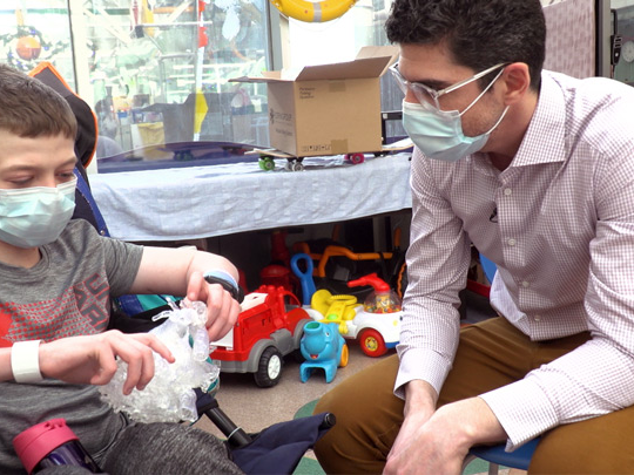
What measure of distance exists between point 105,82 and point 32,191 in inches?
103

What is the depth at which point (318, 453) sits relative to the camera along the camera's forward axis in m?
1.35

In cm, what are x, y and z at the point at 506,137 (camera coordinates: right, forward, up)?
(35, 135, 18)

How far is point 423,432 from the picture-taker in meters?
1.09

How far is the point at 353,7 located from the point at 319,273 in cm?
164

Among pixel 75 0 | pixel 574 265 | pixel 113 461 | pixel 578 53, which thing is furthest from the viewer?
pixel 75 0

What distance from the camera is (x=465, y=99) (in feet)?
4.26

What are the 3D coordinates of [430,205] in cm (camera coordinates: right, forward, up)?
(22, 144, 6)

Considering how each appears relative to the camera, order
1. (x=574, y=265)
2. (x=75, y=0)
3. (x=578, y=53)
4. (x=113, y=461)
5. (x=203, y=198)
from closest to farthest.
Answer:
(x=113, y=461), (x=574, y=265), (x=578, y=53), (x=203, y=198), (x=75, y=0)

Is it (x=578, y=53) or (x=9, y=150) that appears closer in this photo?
(x=9, y=150)

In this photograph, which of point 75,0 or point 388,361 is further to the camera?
point 75,0

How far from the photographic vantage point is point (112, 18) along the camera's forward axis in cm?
359

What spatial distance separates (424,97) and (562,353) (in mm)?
532

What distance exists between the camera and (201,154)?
3.85 m

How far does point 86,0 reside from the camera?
11.5 ft

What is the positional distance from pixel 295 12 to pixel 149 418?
2.82 metres

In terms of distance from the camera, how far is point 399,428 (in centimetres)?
130

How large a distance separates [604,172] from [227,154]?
2.90 metres

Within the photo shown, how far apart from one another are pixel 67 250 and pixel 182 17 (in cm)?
273

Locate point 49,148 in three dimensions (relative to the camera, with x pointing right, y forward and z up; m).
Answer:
(-0.44, 1.19, 0.15)

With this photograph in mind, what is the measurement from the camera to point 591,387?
3.63 ft

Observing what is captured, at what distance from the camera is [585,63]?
2017 millimetres

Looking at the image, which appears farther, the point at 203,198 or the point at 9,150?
the point at 203,198
